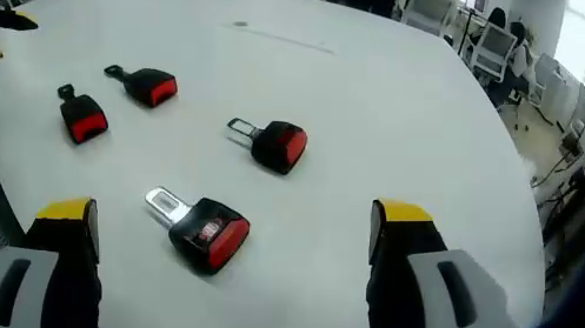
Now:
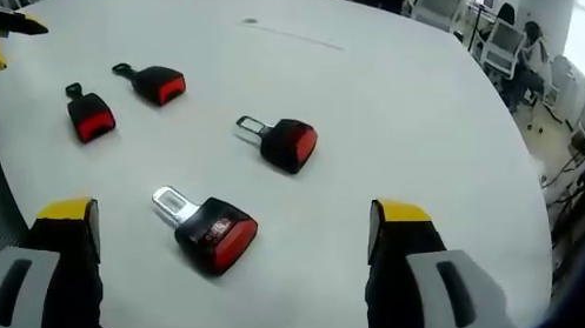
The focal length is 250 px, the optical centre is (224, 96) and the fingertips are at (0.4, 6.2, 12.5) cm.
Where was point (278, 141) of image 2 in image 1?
[269, 143]
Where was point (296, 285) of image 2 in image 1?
[289, 285]
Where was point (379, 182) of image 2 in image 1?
[371, 182]
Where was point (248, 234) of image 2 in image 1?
[241, 234]
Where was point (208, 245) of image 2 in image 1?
[202, 244]
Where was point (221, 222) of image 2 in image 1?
[214, 222]
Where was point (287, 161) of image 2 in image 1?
[278, 162]
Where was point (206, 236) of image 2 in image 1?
[199, 235]
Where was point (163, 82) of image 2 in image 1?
[154, 85]
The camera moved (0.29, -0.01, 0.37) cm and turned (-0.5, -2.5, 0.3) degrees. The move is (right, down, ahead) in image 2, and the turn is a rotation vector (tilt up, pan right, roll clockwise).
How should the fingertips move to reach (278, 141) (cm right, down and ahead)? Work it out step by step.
In image 1: (269, 143)
Lens distortion: small
Corrected for the turn = (269, 143) rotated by (0.5, 2.5, -0.3) degrees = (281, 141)
Shift in x = 281 - 278 = 3 px, too small to triangulate
Estimated depth: about 24.4 cm
Right of the camera: about 5.4 cm
Down from the camera: about 4.6 cm
Offset = (right, down, depth) - fingertips = (5.4, 4.6, 24.4) - (0.4, 6.2, 12.5) = (5.0, -1.6, 11.9) cm
Between the fingers? no
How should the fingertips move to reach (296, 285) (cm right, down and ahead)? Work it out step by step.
In image 1: (289, 285)
Lens distortion: too large to triangulate
Estimated depth: about 14.3 cm
Right of the camera: about 5.4 cm
Down from the camera: about 14.3 cm
Offset = (right, down, depth) - fingertips = (5.4, 14.3, 14.3) - (0.4, 6.2, 12.5) = (5.0, 8.1, 1.8) cm
Between the fingers? no
